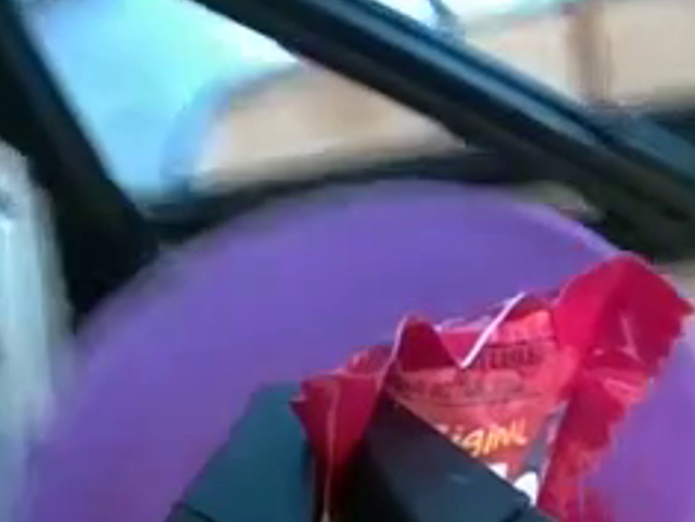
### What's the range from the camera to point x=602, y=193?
34 centimetres.

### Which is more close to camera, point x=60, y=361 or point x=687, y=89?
Point x=60, y=361.

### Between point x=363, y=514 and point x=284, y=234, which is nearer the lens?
Point x=363, y=514.

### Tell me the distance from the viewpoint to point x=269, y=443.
9 centimetres.

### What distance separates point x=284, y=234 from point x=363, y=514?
15 centimetres.

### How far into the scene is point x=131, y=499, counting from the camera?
22 centimetres.

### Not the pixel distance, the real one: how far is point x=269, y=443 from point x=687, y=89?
36 centimetres.

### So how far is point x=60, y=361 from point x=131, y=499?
13 centimetres.

